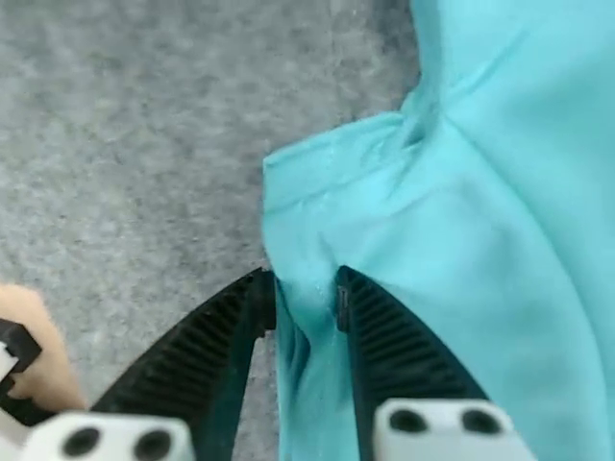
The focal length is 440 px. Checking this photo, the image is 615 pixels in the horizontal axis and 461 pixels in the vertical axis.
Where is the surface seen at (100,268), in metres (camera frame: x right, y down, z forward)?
(-0.059, 0.013, 0.127)

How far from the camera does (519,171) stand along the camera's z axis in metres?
0.095

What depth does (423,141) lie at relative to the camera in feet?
0.315

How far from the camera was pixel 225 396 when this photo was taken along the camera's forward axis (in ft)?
0.298

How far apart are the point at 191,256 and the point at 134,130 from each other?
37 millimetres

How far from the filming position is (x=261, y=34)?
0.291ft

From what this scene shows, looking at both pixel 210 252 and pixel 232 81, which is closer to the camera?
pixel 232 81

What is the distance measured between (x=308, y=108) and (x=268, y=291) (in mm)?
50

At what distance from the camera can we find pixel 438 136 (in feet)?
0.308

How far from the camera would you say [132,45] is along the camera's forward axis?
0.094 m

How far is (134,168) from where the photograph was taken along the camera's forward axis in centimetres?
10.9

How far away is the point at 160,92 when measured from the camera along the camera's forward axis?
0.098 m

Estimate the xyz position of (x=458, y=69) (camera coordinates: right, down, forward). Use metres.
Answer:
(0.031, -0.031, 0.087)

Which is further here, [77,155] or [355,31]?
[77,155]

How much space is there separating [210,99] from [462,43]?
0.053 metres

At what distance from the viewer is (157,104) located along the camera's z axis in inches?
3.92

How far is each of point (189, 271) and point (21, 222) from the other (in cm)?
4.9

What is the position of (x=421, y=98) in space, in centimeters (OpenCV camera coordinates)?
(2.5, -2.6, 9.1)

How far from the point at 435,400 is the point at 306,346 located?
0.173 feet

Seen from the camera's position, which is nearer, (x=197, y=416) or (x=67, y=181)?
(x=197, y=416)

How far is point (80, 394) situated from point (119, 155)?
0.325 feet
